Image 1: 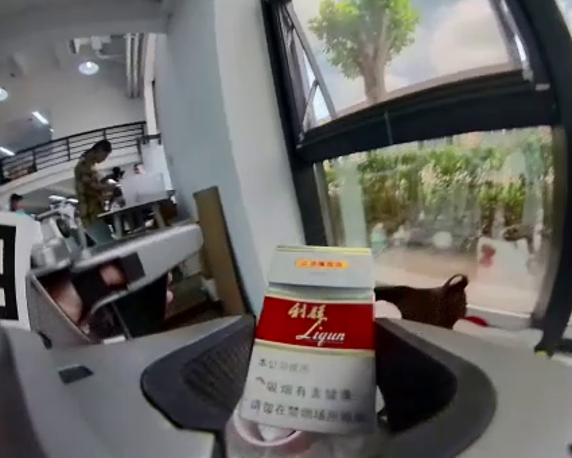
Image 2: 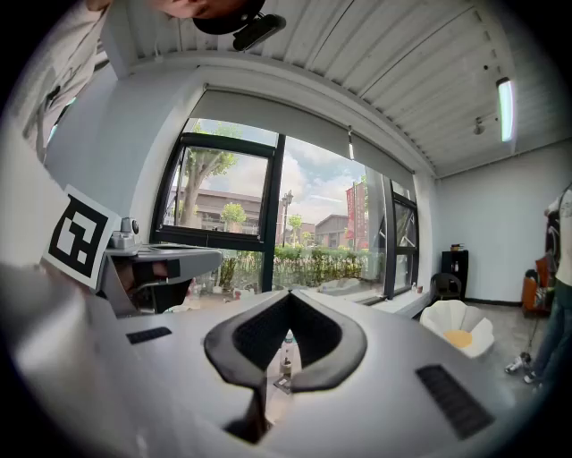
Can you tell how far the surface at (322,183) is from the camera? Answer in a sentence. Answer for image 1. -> Relative to the camera, the surface at (322,183) sits at a depth of 935 millimeters.
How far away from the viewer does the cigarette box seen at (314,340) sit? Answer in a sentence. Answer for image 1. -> The depth of the cigarette box seen at (314,340) is 102 millimeters.
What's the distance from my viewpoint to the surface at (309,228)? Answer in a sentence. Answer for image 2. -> Seen from the camera, the surface at (309,228) lies at a depth of 1272 millimeters.
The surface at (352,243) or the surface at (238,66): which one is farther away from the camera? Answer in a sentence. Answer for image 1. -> Between the surface at (352,243) and the surface at (238,66), the one lying at greater depth is the surface at (352,243).
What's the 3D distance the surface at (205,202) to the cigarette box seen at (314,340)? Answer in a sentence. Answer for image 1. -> The actual distance between the surface at (205,202) and the cigarette box seen at (314,340) is close to 1275 millimeters.
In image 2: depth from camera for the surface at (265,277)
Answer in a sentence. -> Along the camera's viewing axis, the surface at (265,277) is 964 millimeters out.
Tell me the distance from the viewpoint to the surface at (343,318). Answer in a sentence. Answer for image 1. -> Measured from the camera, the surface at (343,318) is 104 millimeters away.
